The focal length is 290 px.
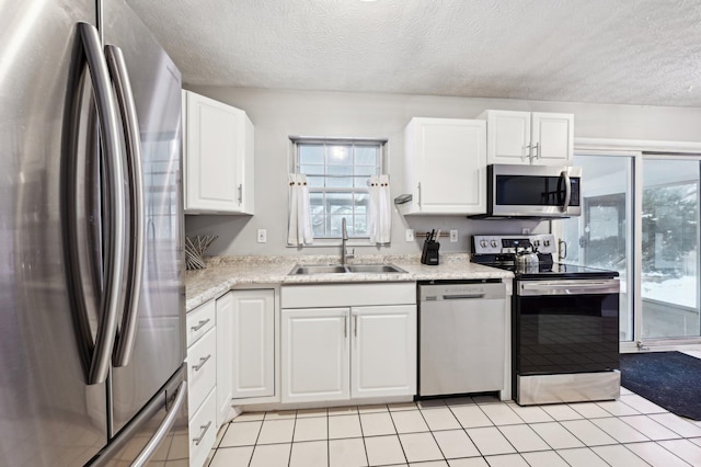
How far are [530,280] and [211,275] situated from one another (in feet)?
7.04

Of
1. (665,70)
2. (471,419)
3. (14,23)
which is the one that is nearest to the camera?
(14,23)

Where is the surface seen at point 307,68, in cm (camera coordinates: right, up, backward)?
(-33, 124, -220)

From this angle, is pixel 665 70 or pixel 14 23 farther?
pixel 665 70

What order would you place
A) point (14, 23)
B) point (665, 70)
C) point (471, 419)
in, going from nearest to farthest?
point (14, 23), point (471, 419), point (665, 70)

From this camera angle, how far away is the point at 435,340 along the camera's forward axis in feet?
6.39

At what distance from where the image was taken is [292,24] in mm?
1741

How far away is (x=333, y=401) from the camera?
1964mm

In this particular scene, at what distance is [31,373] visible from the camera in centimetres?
50

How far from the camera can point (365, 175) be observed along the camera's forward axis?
2738 mm

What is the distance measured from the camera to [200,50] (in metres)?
2.00

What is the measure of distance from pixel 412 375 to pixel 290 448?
0.85m

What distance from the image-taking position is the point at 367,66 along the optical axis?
2176 millimetres

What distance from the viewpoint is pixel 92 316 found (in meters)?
0.60

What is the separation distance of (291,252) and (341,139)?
1103mm

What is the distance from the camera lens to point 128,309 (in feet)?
2.14

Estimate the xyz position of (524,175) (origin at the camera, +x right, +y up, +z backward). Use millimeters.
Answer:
(1364, 452, -2303)

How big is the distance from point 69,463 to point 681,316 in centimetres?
466

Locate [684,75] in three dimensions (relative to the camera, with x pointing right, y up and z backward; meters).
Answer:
(2.62, 1.24, -2.30)

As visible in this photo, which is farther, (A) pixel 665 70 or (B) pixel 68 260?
(A) pixel 665 70

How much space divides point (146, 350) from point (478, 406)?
2041mm

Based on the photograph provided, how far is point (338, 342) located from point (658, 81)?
3.29 m

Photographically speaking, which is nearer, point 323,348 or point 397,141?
point 323,348
